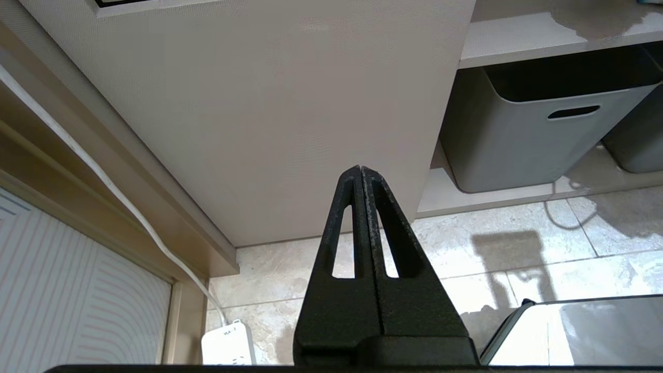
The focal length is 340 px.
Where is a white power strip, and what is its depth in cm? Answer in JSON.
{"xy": [226, 341], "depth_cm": 69.0}
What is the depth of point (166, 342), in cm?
62.5
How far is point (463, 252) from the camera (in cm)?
74.3
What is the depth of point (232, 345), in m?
0.684
